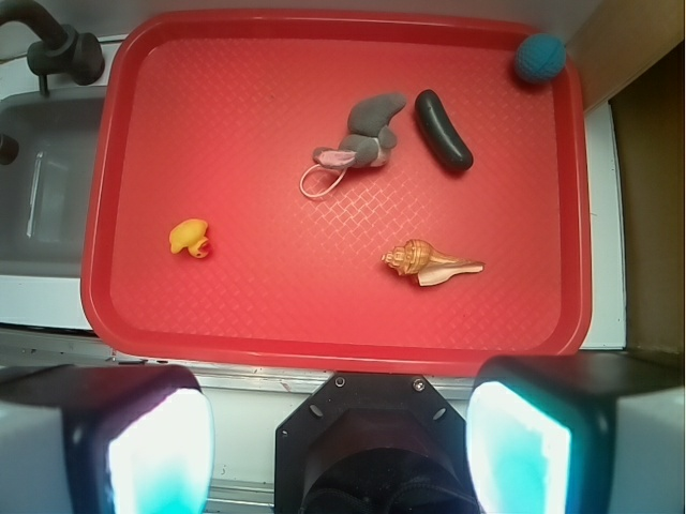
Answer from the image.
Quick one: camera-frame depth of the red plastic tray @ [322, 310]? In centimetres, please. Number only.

29.5

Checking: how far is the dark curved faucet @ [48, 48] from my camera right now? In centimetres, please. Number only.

28.1

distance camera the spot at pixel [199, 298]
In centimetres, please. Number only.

29.7

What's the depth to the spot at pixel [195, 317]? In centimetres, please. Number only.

29.6

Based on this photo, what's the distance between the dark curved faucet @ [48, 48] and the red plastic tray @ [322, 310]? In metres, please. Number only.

0.333

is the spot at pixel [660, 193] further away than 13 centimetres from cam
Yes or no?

Yes.

